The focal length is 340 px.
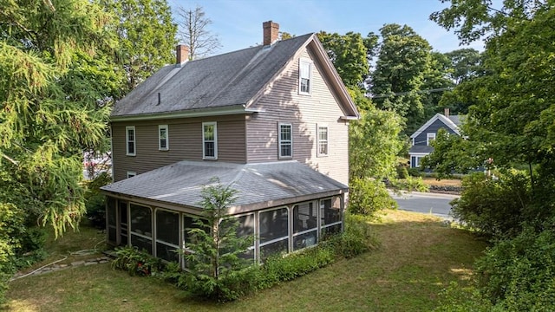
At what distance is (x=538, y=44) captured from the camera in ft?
28.6

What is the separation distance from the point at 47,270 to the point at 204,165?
22.2ft

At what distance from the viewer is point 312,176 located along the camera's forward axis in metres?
14.7

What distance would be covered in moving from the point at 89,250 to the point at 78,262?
161cm

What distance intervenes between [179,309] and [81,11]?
32.8 ft

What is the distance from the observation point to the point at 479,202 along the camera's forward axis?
622 inches

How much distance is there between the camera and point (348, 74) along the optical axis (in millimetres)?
40969

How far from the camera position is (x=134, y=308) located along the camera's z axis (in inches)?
356

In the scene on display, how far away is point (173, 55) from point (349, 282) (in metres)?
26.4

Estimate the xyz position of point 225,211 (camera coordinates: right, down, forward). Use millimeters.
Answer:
(-1500, 1574, 9781)

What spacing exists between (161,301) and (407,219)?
14743mm

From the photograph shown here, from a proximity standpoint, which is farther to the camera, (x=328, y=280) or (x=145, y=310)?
(x=328, y=280)

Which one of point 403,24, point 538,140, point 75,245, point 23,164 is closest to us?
point 538,140

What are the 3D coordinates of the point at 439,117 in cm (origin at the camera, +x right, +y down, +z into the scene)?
(1838, -438, 3888)

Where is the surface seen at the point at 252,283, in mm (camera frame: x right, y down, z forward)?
(-716, 3704, 9906)

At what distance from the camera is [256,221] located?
1123 centimetres

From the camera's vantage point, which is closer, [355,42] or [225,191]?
[225,191]

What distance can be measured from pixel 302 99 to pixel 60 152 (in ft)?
33.3

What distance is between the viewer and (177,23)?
3156 cm

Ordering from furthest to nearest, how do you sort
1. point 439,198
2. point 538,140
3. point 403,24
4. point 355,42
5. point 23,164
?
point 403,24 → point 355,42 → point 439,198 → point 23,164 → point 538,140

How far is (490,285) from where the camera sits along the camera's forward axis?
706 centimetres

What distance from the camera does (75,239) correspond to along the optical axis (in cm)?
1598
